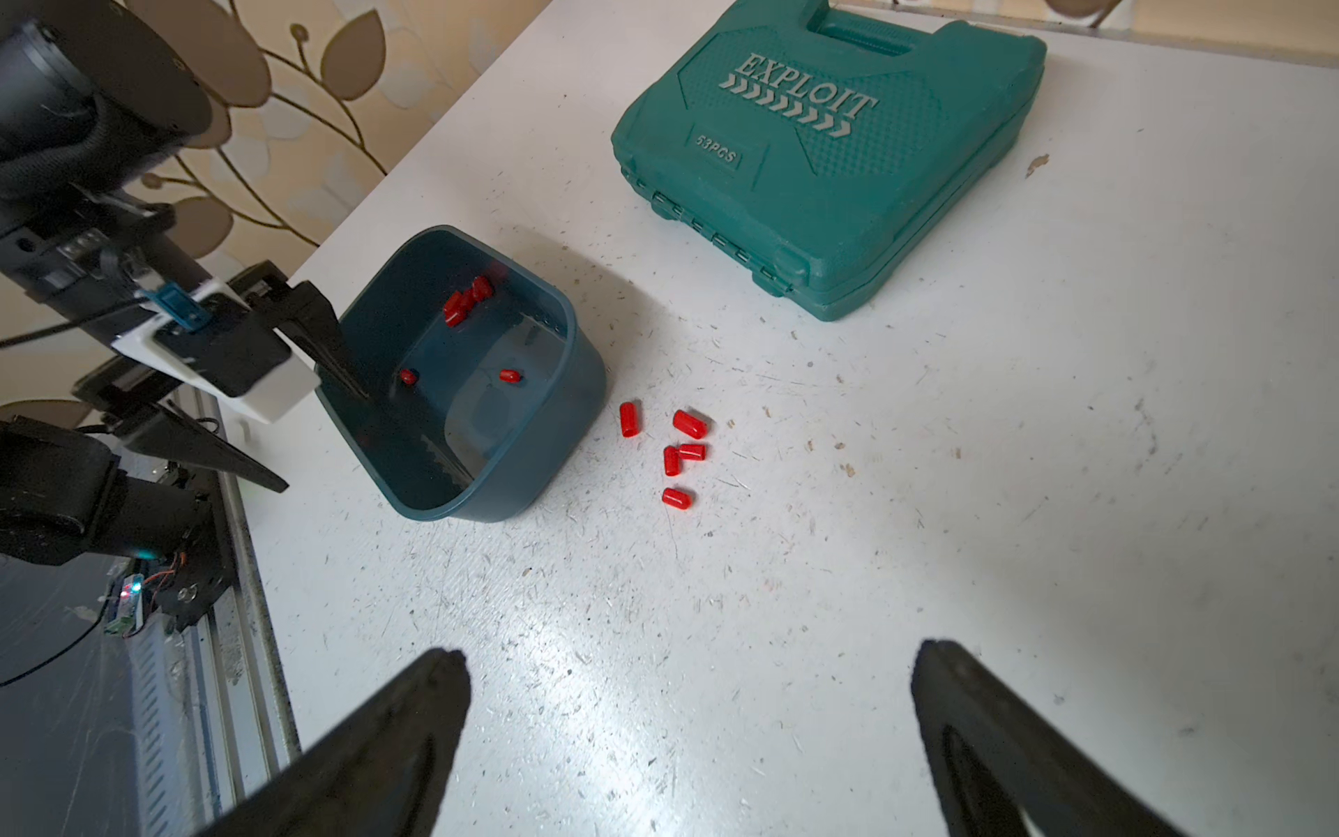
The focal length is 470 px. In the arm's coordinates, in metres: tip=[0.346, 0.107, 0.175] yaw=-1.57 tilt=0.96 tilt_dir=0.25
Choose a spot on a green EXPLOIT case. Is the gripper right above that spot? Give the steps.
Green EXPLOIT case: pixel (825, 123)
Spot straight below the gripper: (790, 665)
Gap right in the image ≈ 0.055 m
Gap up in the image ≈ 0.286 m
Image right, in the arm's axes = (cos(yaw), sin(yaw)) = (cos(-1.57), sin(-1.57)) = (0.001, -1.000)
Image up, in the arm's axes = (-sin(yaw), cos(yaw)) = (1.000, 0.001)
Move = gap right × image right + gap up × image up = 0.055 × (0.001, -1.000) + 0.286 × (1.000, 0.001) = (0.286, -0.055) m
New position = tip + move = (0.346, 0.107) + (0.286, -0.055) = (0.632, 0.052) m
Length of the move = √(0.286² + (-0.055)²) = 0.291 m
Lined up (within 0.02 m)? 0.291 ≥ 0.02, so no
